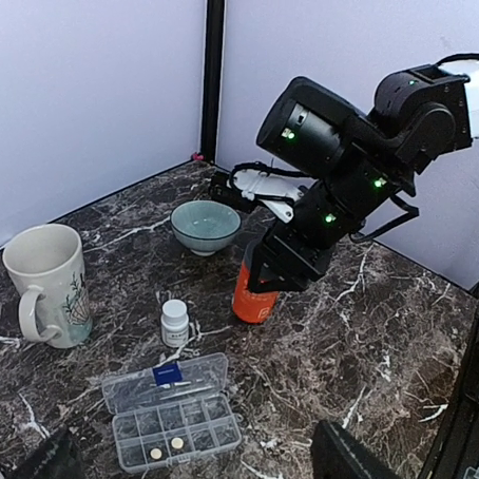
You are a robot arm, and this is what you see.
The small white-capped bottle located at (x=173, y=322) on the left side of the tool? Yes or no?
yes
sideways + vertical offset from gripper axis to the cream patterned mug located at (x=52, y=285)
left: 0.149 metres; down: 0.088 metres
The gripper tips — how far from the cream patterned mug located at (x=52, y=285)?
about 0.307 metres
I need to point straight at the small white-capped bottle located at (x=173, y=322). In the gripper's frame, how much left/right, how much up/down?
left: 0.025 metres; down: 0.155 metres
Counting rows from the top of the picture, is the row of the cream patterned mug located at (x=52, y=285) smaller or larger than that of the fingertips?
smaller
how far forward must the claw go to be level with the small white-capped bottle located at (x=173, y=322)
about 0.289 metres
